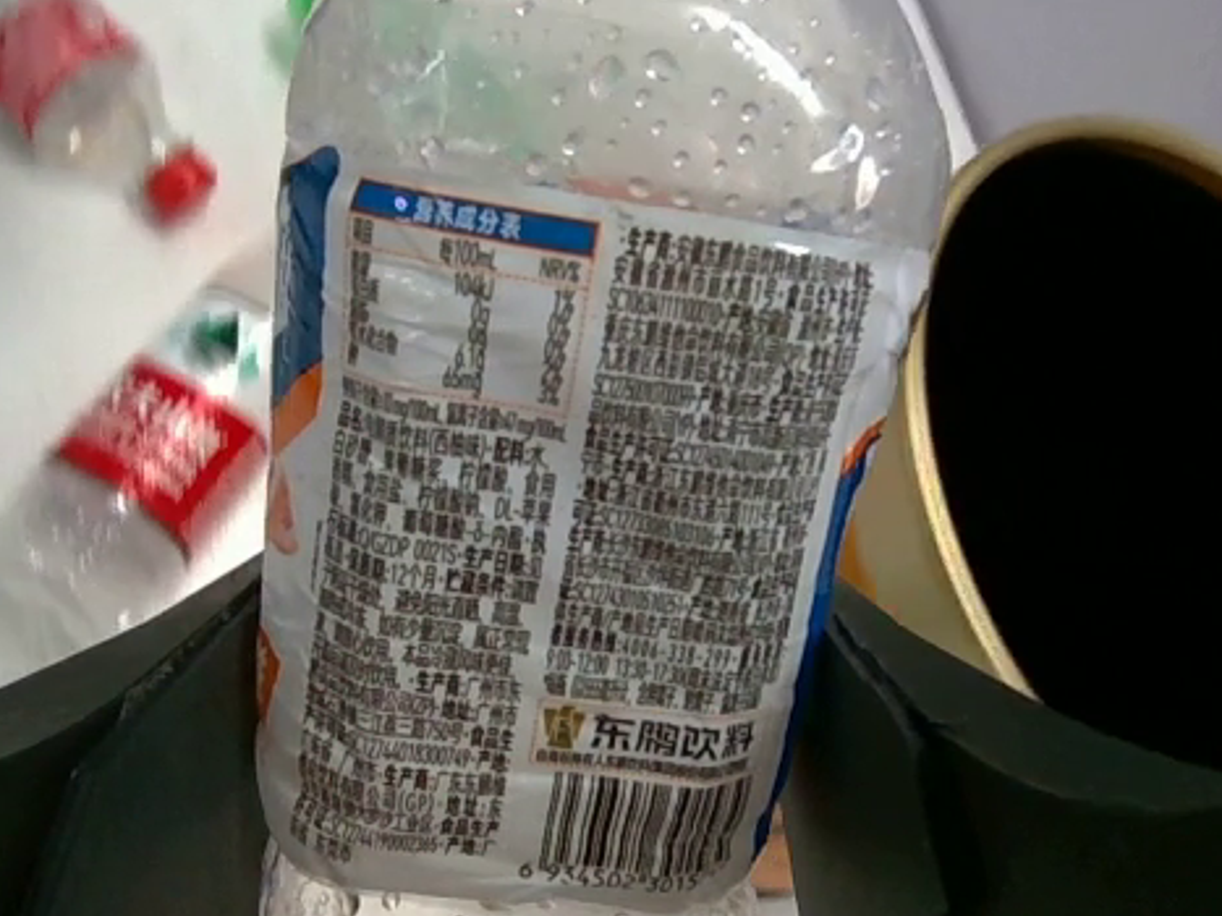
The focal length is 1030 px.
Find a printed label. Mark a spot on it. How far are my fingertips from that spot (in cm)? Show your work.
Where the fingertips would meet: at (540, 566), depth ~ 14.9 cm
Printed label: at (56, 30), depth ~ 41.7 cm
Forward = object depth - fingertip depth = 41.7 - 14.9 = 26.8 cm
Right of the fingertips ~ -21.1 cm
Down from the fingertips ~ -19.0 cm
Total distance = sqrt(forward**2 + right**2 + down**2) = sqrt(26.8**2 + (-21.1)**2 + (-19.0)**2) = 39.0 cm
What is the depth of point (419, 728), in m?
0.10
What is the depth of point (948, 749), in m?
0.08
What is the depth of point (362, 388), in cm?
8.8
